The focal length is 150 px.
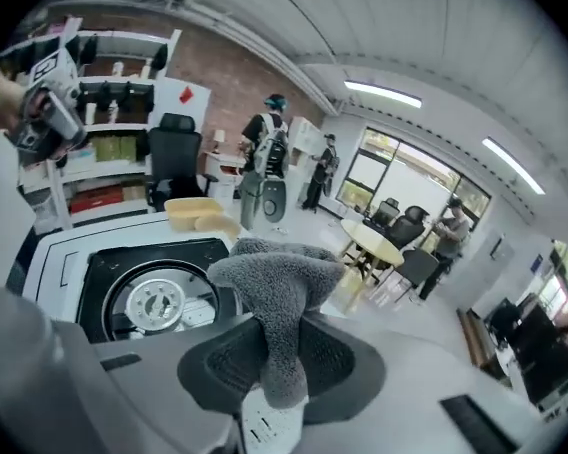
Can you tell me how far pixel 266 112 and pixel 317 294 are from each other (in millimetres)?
3506

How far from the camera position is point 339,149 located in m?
3.946

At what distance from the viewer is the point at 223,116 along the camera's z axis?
213.6cm

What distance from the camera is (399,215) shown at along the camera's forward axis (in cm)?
321.0

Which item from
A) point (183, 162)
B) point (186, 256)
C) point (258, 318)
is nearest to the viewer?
point (258, 318)

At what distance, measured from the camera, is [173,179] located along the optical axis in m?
1.275

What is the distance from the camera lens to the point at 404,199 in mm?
3291

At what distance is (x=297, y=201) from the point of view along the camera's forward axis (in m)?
4.096

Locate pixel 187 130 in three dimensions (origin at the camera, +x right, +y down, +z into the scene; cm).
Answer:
(-97.6, -100.2, 126.0)

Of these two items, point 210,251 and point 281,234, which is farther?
point 281,234

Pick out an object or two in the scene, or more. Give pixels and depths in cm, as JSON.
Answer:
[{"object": "stove", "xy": [160, 299], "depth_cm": 14.3}, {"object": "cloth", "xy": [274, 278], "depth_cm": 8.1}]

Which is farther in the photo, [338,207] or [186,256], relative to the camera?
[338,207]

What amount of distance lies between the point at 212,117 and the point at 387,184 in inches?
165.47

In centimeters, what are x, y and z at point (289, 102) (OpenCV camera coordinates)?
(12.6, -279.5, 289.2)

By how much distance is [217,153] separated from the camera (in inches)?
91.89

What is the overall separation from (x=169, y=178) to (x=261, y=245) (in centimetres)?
169.6

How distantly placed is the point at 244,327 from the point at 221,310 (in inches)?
4.49

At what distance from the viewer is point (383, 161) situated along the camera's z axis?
138.03 inches
